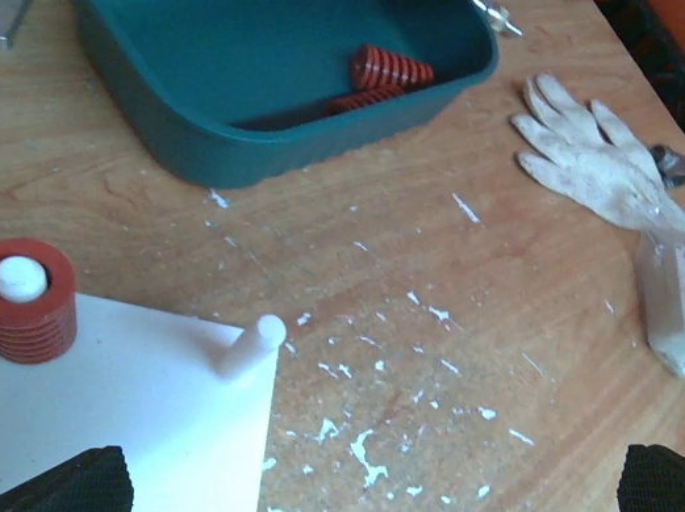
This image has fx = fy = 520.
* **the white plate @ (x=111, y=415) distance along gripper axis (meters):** 0.089
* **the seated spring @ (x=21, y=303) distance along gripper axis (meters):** 0.067
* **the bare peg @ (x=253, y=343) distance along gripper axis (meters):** 0.088
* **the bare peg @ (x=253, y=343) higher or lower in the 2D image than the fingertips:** higher
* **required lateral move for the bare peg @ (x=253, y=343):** left
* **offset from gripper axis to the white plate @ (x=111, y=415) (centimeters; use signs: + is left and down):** (10.5, 6.2)
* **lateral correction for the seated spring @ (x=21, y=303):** left
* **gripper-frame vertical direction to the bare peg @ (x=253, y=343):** down
